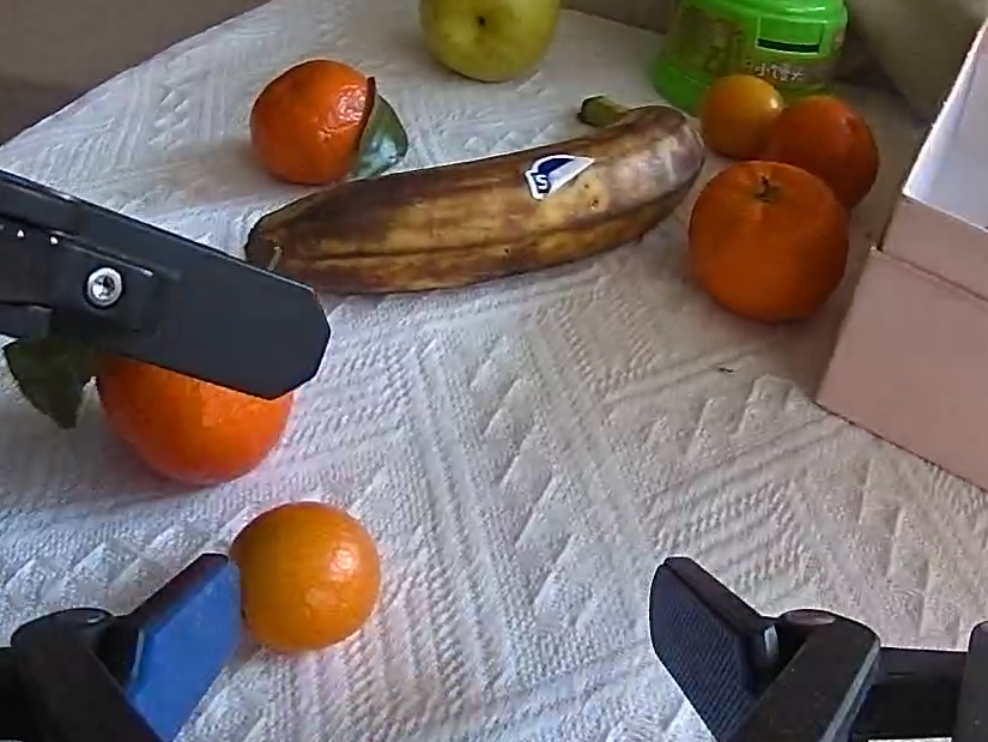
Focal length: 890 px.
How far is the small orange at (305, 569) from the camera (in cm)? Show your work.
Real size ≈ 2.9 cm
Opposite edges: (294, 502), (319, 650)
Size in pixels = √((319 - 294)² + (650 - 502)²) = 150 px
Distance = focal length · real size / size in pixels = 890 · 2.9 / 150 = 17.2 cm
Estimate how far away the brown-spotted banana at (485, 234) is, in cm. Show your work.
Real size ≈ 3.5 cm
Opposite edges: (462, 161), (499, 278)
Size in pixels = √((499 - 462)² + (278 - 161)²) = 123 px
Distance = focal length · real size / size in pixels = 890 · 3.5 / 123 = 25.3 cm
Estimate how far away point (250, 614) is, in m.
0.165
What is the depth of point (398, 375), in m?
0.235
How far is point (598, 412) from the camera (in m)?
0.226
